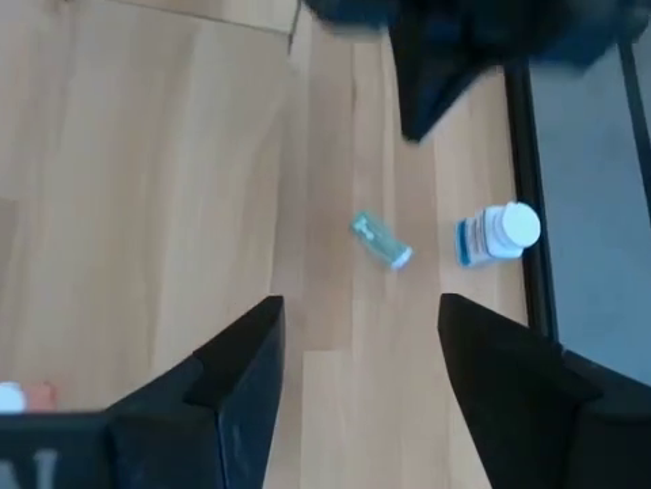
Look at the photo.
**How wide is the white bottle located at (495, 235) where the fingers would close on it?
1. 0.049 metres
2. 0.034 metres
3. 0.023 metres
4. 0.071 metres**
1. 0.049 metres

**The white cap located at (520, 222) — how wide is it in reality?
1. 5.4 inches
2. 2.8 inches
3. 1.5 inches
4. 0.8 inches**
3. 1.5 inches

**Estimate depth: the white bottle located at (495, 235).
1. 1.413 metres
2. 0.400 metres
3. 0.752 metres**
2. 0.400 metres

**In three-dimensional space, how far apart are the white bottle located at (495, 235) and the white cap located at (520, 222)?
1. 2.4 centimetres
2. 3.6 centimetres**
1. 2.4 centimetres

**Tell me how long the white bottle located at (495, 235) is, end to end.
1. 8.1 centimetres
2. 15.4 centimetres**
1. 8.1 centimetres

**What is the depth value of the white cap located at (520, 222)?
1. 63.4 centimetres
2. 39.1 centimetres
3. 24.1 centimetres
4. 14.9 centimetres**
2. 39.1 centimetres

